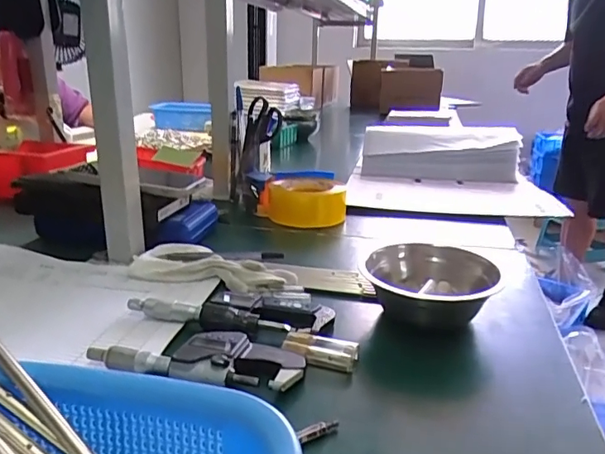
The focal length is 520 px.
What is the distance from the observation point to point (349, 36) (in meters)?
1.88

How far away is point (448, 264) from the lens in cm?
51.1

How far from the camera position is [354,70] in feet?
6.02

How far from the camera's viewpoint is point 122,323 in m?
0.45

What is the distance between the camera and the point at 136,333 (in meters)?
0.44

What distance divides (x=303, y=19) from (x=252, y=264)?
1.39m

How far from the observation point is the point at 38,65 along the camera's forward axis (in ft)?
2.56

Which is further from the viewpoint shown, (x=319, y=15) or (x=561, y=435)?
(x=319, y=15)

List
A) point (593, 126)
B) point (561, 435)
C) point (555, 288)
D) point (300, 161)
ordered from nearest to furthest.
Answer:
point (561, 435) < point (300, 161) < point (593, 126) < point (555, 288)

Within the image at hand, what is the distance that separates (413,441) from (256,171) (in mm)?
485

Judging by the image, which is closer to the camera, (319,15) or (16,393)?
(16,393)

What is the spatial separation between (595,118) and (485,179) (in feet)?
2.37

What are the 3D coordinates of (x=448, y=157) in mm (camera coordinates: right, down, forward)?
(274, -129, 964)

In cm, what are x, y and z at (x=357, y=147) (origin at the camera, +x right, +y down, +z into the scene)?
(15.5, -22.2, 144.4)

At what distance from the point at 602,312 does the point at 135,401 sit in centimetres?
183.6

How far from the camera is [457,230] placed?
0.75 metres

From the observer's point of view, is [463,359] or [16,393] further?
[463,359]

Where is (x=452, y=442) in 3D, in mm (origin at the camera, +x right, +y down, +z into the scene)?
(97, 139, 333)

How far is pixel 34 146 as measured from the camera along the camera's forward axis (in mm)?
816

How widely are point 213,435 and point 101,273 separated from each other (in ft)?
1.09

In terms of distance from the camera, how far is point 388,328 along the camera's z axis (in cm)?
44.7

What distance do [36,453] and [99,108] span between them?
13.70 inches

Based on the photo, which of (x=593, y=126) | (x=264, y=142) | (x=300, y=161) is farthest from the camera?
(x=593, y=126)
